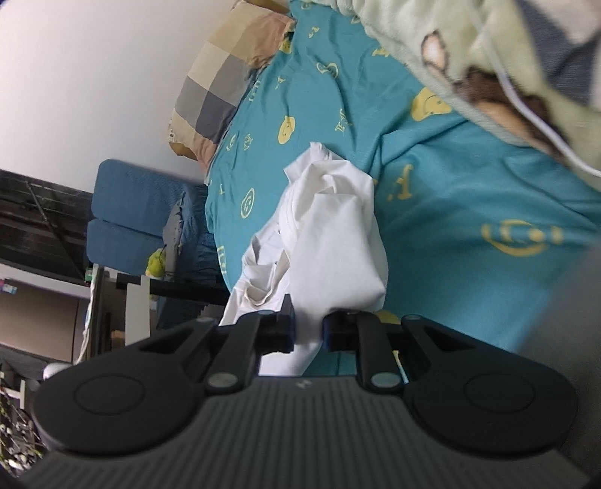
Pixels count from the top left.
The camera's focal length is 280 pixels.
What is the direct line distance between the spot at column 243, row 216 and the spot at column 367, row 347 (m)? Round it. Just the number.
0.62

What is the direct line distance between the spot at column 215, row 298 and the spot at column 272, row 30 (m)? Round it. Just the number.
1.08

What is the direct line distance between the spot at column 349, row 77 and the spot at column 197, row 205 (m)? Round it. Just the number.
0.95

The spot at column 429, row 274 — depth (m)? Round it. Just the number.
0.26

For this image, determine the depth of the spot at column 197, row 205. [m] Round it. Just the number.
1.20

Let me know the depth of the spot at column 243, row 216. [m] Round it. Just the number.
0.67

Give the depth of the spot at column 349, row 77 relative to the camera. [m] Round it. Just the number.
0.46

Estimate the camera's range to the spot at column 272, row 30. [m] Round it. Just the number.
0.80

